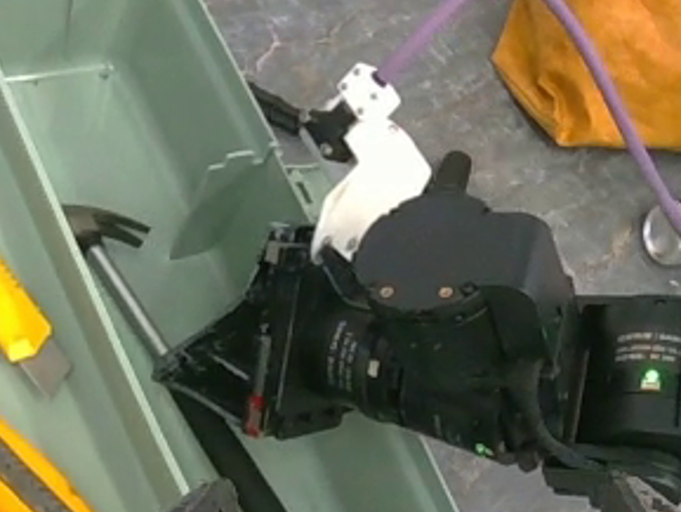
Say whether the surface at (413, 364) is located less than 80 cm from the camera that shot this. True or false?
true
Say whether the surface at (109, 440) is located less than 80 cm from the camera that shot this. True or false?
true
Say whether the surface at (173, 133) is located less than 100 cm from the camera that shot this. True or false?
true
